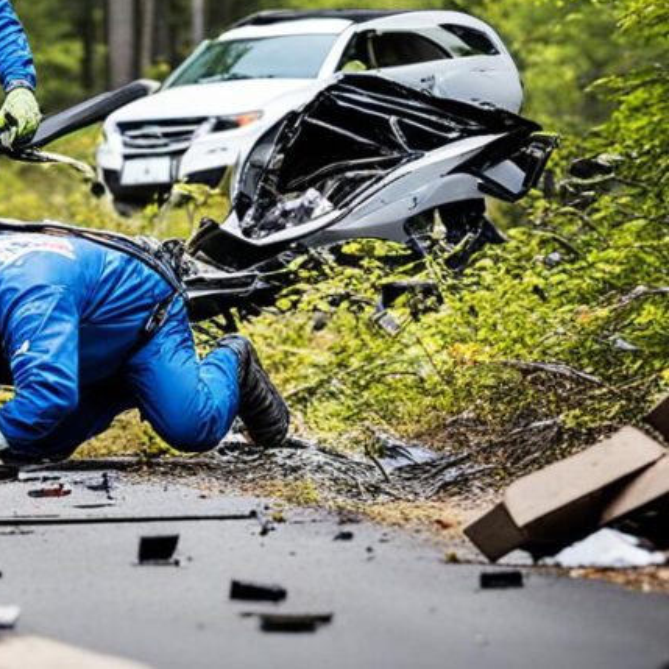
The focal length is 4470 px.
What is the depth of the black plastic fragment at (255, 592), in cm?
1023.4
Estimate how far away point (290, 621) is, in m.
9.586
